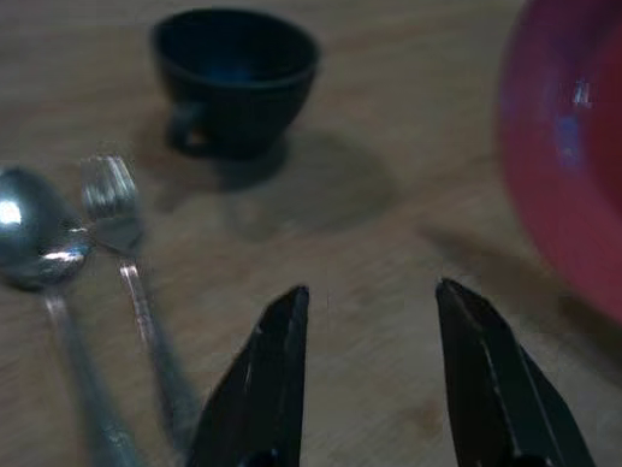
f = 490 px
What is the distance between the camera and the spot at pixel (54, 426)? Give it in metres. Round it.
0.18 metres
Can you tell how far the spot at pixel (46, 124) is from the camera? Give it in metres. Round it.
0.31 metres
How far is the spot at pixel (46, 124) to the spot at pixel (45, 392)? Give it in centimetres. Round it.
18 centimetres
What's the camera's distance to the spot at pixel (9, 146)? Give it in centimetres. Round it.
29 centimetres
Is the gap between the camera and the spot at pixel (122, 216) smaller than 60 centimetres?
Yes
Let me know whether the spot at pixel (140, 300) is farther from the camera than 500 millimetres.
No
